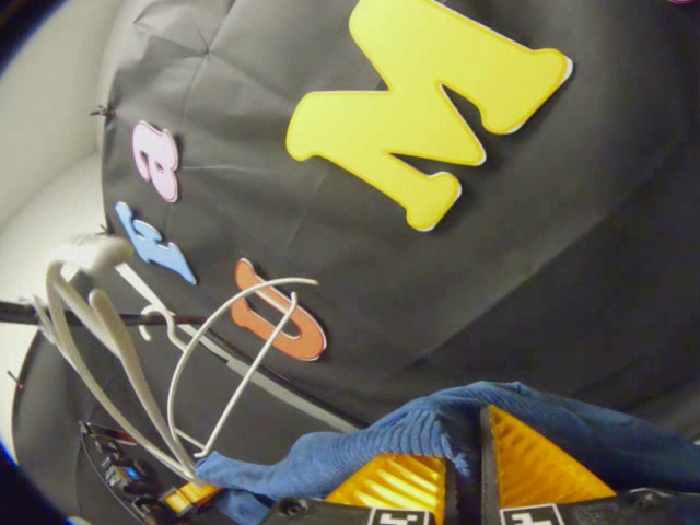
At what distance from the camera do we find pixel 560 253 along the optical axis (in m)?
0.438

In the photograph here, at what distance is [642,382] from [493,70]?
734 millimetres

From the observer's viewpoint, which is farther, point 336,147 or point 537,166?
point 336,147

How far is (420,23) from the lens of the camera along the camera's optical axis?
34.1 cm

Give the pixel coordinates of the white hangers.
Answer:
(125, 363)

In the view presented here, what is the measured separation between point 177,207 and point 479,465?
895mm

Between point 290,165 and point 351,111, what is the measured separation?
0.160m

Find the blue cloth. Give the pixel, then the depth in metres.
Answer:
[638, 462], 0.085 metres

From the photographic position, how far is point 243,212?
698 millimetres

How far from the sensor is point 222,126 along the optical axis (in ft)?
1.958

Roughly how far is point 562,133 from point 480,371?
539 mm

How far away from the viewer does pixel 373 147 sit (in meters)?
0.476

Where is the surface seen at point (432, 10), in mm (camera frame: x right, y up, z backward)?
(65, 356, -324)

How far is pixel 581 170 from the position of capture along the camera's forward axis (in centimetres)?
36.1

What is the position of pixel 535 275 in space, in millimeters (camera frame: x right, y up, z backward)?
(279, -21, -478)

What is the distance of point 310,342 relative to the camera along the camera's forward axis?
847mm

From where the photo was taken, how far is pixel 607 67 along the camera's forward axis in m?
0.270

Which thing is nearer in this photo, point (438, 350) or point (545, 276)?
point (545, 276)

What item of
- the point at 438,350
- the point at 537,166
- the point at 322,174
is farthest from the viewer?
the point at 438,350
